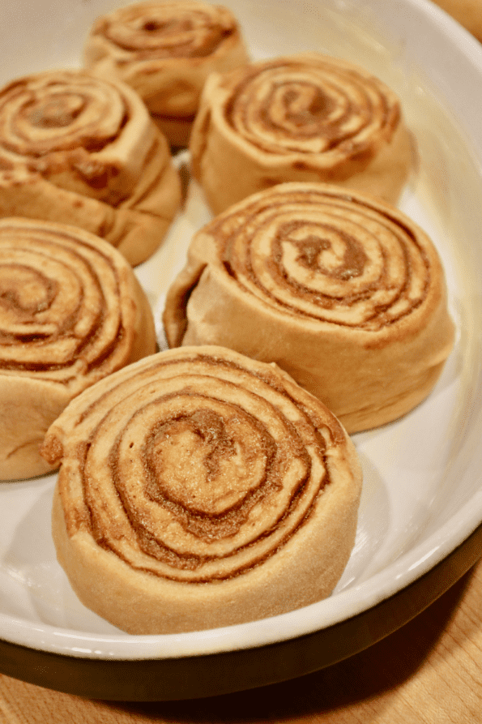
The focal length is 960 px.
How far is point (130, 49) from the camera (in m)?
0.339
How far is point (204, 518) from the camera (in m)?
0.224
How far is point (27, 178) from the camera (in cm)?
29.2
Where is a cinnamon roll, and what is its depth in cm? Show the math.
Pixel: (200, 493)
Endpoints: (54, 493), (358, 493)
Span in pixels = 358 - 54 = 304 px
Actual span ≈ 7.2 cm
Distance from the camera = focal length * actual span / span in pixels = 960 * 7.2 / 304 = 22.7 cm
